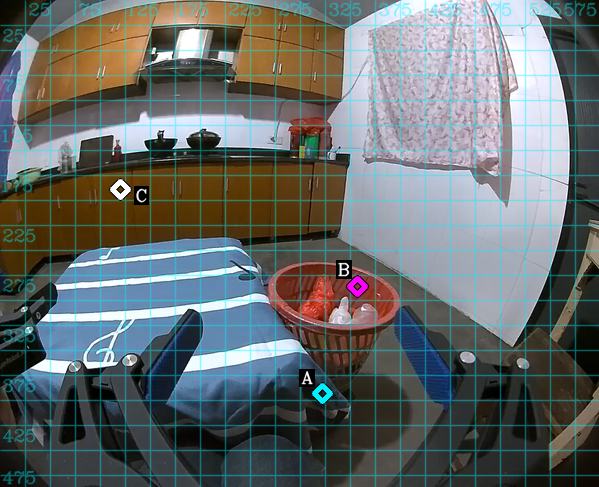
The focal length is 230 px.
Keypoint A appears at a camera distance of 31.4 cm.
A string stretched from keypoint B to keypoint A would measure 32.5 cm.
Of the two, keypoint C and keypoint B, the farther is keypoint C.
